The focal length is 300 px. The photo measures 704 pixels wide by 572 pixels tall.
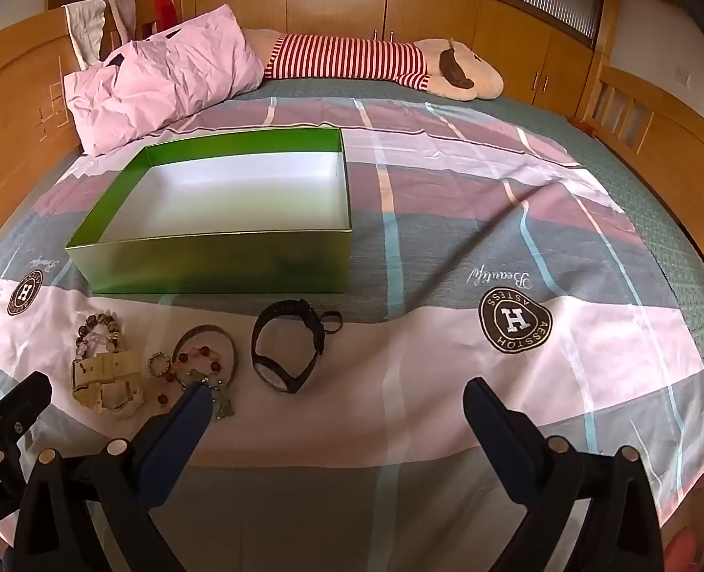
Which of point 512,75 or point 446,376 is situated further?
point 512,75

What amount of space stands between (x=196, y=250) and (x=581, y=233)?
0.527 m

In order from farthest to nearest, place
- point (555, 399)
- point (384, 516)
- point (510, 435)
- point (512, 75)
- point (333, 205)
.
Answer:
1. point (512, 75)
2. point (333, 205)
3. point (555, 399)
4. point (384, 516)
5. point (510, 435)

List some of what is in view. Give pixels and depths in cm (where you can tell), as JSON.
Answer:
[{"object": "ring", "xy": [159, 364]}, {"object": "sheet", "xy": [514, 320], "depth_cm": 26.1}]

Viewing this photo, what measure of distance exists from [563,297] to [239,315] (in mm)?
330

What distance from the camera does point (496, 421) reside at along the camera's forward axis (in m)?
0.079

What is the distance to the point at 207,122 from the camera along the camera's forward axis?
0.538m

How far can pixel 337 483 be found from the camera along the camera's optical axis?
0.166 m

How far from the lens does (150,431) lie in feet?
0.209

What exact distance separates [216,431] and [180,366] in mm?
63

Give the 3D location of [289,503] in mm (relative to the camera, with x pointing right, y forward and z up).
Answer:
(-39, 154, -141)

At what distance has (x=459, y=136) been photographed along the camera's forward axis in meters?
0.553

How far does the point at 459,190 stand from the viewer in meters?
0.400

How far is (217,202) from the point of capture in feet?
1.125

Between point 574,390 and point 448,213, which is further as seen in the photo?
point 448,213

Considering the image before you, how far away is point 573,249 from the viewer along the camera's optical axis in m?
0.347

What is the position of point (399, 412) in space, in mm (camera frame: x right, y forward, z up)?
(35, 202, -91)

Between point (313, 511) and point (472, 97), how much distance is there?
3.495 ft
